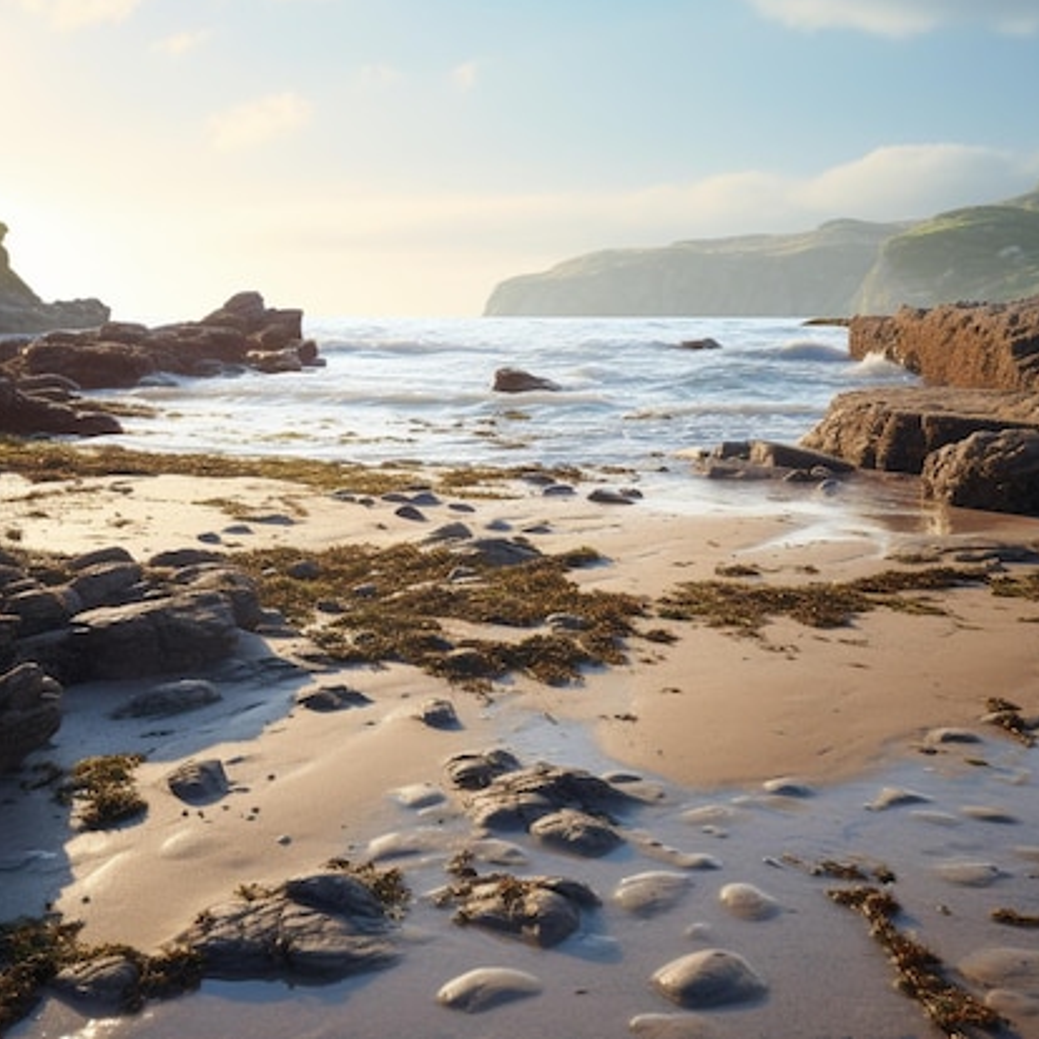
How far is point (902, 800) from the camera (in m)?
4.266
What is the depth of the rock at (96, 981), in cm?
302.1
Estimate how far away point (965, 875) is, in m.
3.650
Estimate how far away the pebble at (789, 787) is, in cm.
439.5
